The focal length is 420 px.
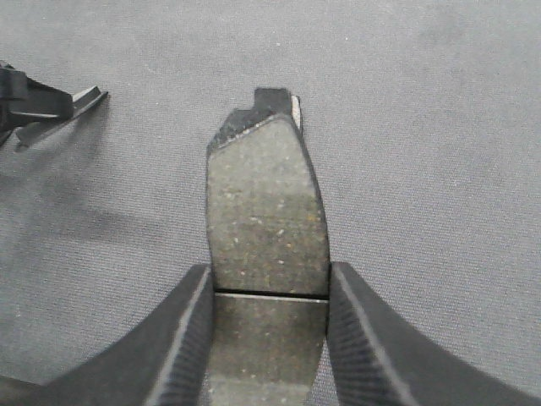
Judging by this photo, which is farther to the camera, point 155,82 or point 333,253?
point 155,82

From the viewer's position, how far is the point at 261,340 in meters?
0.12

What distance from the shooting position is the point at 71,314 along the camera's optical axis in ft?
1.11

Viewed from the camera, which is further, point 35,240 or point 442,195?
point 35,240

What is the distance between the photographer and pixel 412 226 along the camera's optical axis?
1.105 ft

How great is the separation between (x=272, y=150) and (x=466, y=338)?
25.7 centimetres

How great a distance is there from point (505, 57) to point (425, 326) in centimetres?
26.9

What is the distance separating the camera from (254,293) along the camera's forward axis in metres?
0.12

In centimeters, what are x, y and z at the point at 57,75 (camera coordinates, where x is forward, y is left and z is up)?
(46.2, 23.3, 12.4)

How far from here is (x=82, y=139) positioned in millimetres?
416

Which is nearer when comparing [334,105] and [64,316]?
[64,316]

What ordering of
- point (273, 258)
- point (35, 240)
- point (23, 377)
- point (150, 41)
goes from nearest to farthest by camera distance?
point (273, 258) < point (23, 377) < point (35, 240) < point (150, 41)

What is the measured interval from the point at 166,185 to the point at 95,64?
0.18 m

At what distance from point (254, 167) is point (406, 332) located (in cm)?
5.3

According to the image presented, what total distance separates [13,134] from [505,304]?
0.47m

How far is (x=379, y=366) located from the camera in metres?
0.07

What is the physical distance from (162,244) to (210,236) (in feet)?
0.83

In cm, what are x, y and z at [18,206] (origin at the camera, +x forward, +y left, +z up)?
(39.1, 23.3, -1.6)

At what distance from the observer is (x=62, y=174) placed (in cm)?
40.0

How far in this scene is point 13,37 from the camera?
50.1cm

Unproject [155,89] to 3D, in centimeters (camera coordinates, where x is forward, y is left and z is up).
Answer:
(43.6, 11.9, 10.4)

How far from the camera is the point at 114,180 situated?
1.279 ft

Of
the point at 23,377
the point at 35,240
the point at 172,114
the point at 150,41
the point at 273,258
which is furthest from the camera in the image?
the point at 150,41
